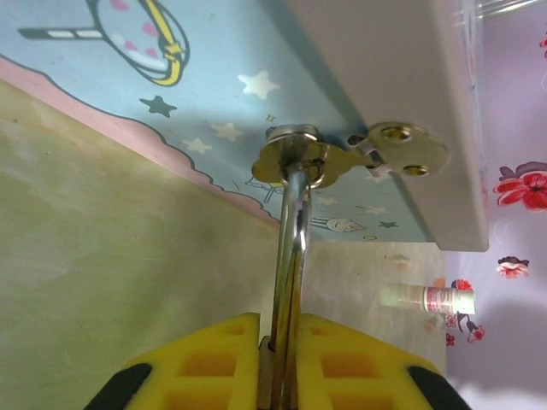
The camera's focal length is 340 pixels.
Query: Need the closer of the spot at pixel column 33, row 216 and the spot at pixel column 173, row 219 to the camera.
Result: the spot at pixel column 33, row 216
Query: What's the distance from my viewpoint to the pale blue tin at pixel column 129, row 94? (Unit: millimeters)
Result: about 61 millimeters
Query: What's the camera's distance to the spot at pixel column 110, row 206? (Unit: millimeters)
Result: about 81 millimeters
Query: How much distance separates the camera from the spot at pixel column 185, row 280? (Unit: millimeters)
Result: about 99 millimeters
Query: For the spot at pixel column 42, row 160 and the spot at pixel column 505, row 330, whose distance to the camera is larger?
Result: the spot at pixel column 505, row 330
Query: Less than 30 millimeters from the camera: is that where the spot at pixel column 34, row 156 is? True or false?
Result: false
